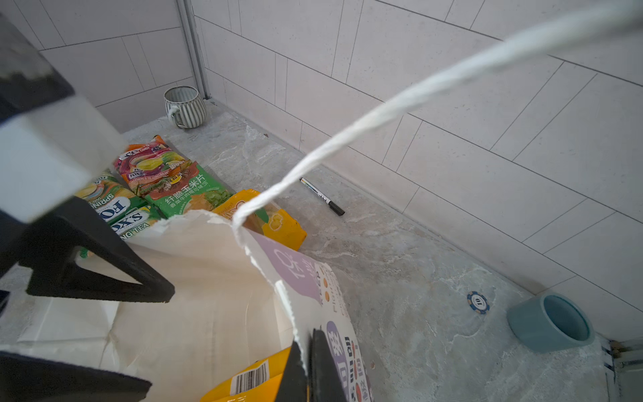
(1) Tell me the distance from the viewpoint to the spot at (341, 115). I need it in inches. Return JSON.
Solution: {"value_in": 20.6}
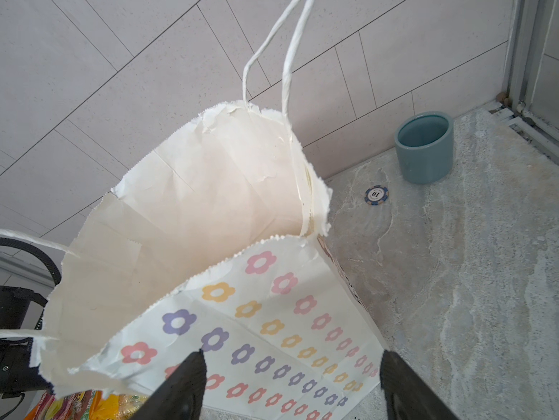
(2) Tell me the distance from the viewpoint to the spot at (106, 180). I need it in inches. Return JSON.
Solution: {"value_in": 21.1}
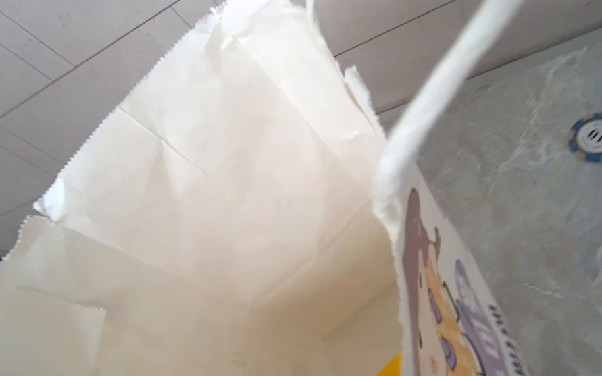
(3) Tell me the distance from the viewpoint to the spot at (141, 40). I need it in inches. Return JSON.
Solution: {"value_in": 17.6}
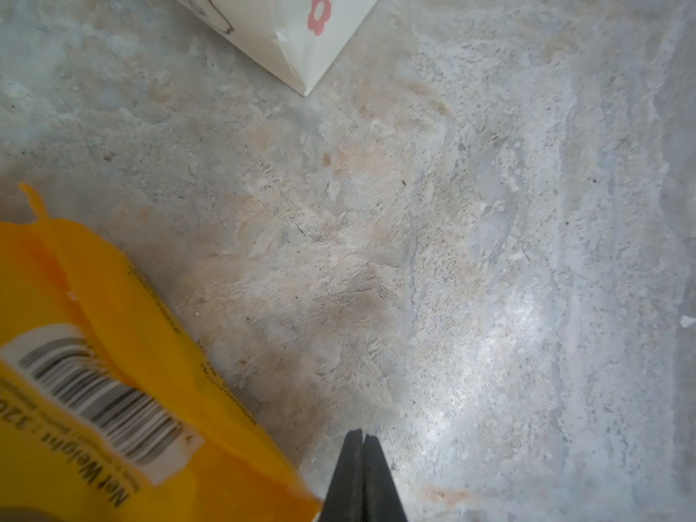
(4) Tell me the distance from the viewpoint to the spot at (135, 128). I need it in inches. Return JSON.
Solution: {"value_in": 5.3}
